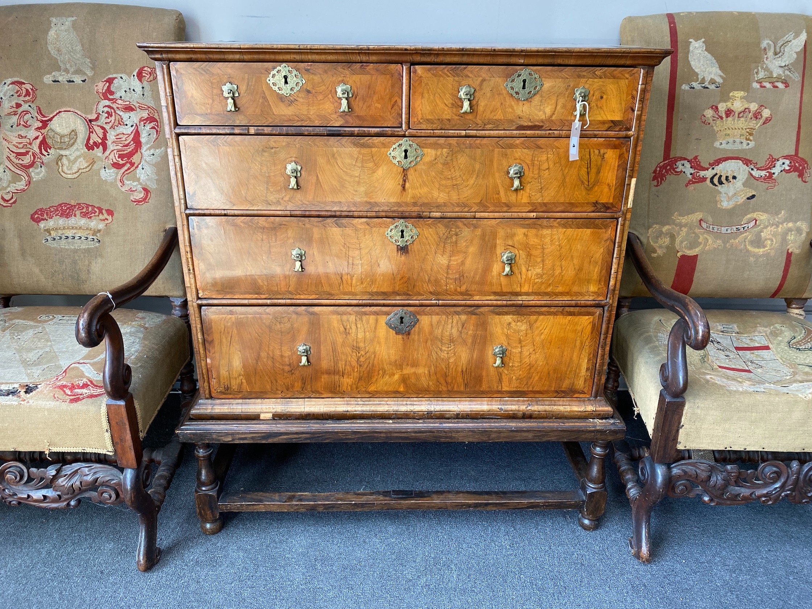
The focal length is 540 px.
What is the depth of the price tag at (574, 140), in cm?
144.8
